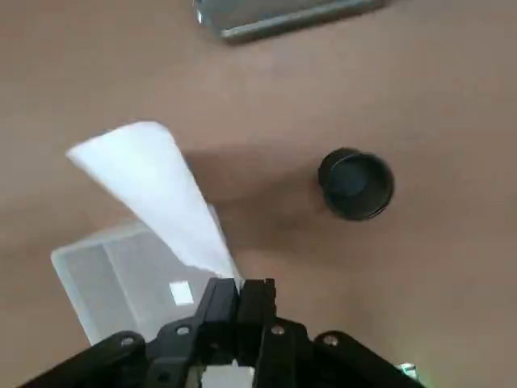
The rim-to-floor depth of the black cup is 9.3 centimeters.
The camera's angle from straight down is 15 deg.
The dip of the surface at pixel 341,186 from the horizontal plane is 2 deg.
